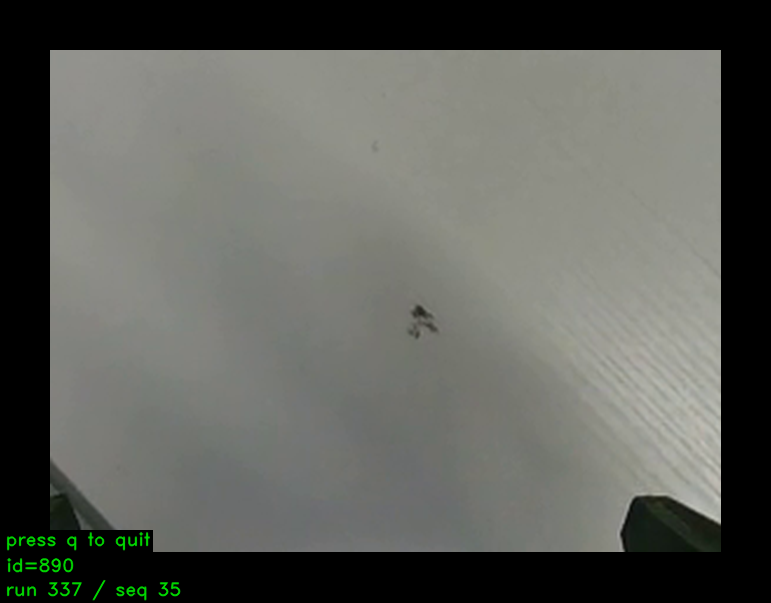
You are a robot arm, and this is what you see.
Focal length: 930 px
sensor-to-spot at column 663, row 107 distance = 0.272 metres
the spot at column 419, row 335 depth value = 0.275 metres
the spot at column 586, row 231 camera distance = 0.271 metres
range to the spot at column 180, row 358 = 0.288 metres
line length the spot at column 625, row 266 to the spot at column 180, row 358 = 0.137 metres
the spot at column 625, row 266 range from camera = 0.268 metres
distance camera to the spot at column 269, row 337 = 0.283 metres
